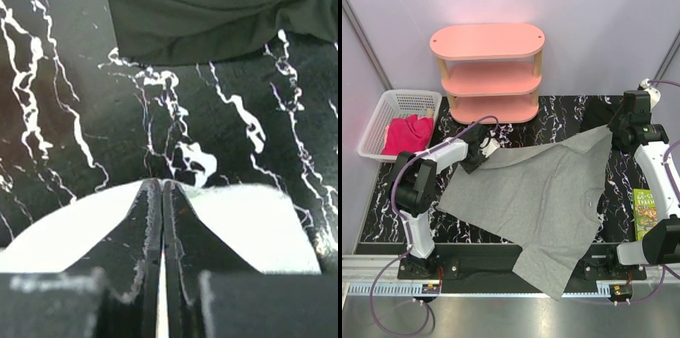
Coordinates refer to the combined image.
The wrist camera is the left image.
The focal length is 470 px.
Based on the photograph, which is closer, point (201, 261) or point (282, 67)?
point (201, 261)

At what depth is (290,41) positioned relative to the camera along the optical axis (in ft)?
1.245

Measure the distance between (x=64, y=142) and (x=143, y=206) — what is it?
1.073ft

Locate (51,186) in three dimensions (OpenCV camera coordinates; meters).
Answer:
(-0.109, 0.016, 0.438)

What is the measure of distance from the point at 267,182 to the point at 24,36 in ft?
0.883

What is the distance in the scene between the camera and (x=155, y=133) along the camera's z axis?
1.346ft

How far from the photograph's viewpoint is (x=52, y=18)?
440 millimetres

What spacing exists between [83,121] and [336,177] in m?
0.224

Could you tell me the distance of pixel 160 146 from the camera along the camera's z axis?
409 millimetres

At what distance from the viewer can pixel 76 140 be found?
431mm

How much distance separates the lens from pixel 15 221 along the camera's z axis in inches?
17.59

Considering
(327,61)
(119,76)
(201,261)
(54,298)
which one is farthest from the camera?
(119,76)

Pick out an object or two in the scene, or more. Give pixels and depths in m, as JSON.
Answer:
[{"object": "pale cloth", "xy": [259, 224], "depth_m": 0.373}]

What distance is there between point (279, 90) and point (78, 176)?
0.194m

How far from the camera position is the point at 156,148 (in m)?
0.410

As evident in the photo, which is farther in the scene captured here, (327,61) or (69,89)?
(69,89)

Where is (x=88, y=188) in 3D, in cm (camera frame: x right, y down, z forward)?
(-7.3, 1.7, 42.7)

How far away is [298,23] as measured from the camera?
35.8cm
